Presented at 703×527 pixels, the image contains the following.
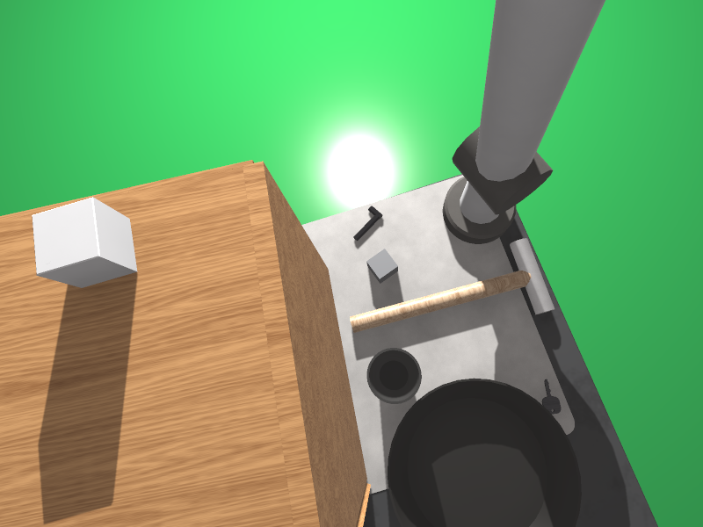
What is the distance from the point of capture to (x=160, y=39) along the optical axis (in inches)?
75.33

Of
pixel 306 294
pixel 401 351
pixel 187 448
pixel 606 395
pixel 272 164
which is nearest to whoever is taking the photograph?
pixel 187 448

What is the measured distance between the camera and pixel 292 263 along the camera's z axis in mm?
369

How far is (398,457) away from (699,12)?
213.5 cm

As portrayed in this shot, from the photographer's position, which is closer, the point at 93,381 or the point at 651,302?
the point at 93,381

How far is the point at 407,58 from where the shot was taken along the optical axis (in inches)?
69.88

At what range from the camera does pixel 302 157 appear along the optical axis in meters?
1.705

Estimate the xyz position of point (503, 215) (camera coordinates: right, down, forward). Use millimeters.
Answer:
(225, -71, 639)

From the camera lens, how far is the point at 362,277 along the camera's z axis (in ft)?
2.202

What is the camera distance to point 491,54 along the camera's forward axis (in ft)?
1.001

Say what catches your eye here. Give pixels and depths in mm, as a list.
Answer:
- hex key (369, 223): 683 mm
- block (83, 243): 284 mm
- cup (394, 376): 626 mm

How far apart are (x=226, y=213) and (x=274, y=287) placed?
0.231ft

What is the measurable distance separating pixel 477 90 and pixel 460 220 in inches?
50.43

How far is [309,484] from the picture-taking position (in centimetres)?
27.5

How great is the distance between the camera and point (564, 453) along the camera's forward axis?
0.554 m

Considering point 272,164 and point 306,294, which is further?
point 272,164

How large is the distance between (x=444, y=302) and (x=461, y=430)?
0.587ft

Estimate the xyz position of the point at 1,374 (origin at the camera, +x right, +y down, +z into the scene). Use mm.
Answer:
(-253, 80, 312)
